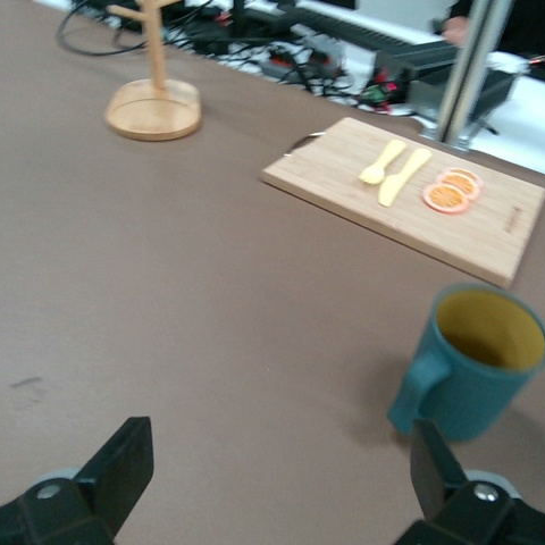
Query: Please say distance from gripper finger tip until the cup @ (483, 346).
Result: approx 231 millimeters
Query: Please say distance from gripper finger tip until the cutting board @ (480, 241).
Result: approx 424 millimeters
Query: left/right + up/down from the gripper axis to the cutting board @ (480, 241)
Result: right by 212 millimeters, then up by 74 millimeters
